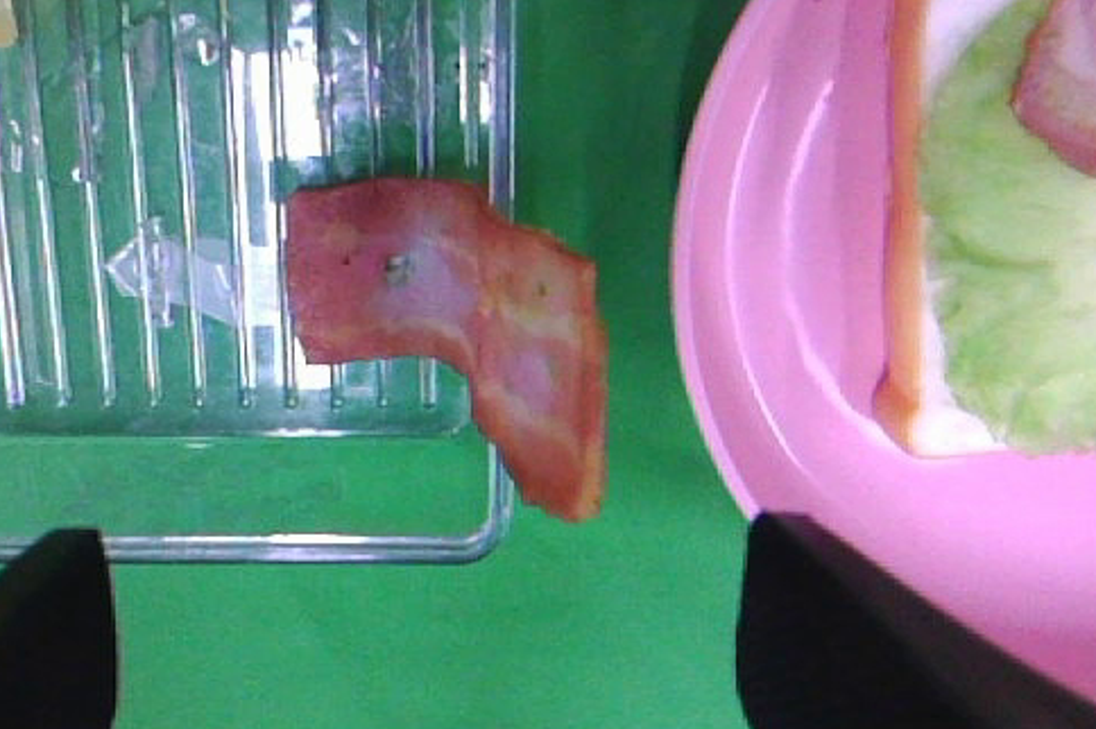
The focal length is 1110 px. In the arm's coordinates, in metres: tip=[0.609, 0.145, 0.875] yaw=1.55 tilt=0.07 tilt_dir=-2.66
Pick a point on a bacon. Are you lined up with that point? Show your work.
Bacon: at (406, 266)
Where the gripper would land: (428, 266)
Gap right in the image ≈ -0.005 m
Gap up in the image ≈ -0.001 m
Image right, in the arm's axes = (cos(yaw), sin(yaw)) = (cos(1.55), sin(1.55)) = (0.021, 1.000)
Image up, in the arm's axes = (-sin(yaw), cos(yaw)) = (-1.000, 0.021)
Move = gap right · image right + gap up · image up = -0.005 · (0.021, 1.000) + (-0.001) · (-1.000, 0.021) = (0.001, -0.005) m
Goal = tip + move = (0.609, 0.145) + (0.001, -0.005) = (0.610, 0.140) m
Distance to move = √(0.001² + (-0.005)²) = 0.005 m
Lined up (within 0.02 m)? 0.005 < 0.02, so yes
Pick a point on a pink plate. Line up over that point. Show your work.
Pink plate: at (1029, 549)
Where the gripper would land: (428, 266)
Gap right in the image ≈ 0.140 m
Gap up in the image ≈ -0.062 m
Image right, in the arm's axes = (cos(yaw), sin(yaw)) = (cos(1.55), sin(1.55)) = (0.021, 1.000)
Image up, in the arm's axes = (-sin(yaw), cos(yaw)) = (-1.000, 0.021)
Move = gap right · image right + gap up · image up = 0.140 · (0.021, 1.000) + (-0.062) · (-1.000, 0.021) = (0.065, 0.139) m
Goal = tip + move = (0.609, 0.145) + (0.065, 0.139) = (0.674, 0.284) m
Distance to move = √(0.065² + 0.139²) = 0.153 m
Lined up before moving (within 0.02 m)? 0.153 ≥ 0.02, so no
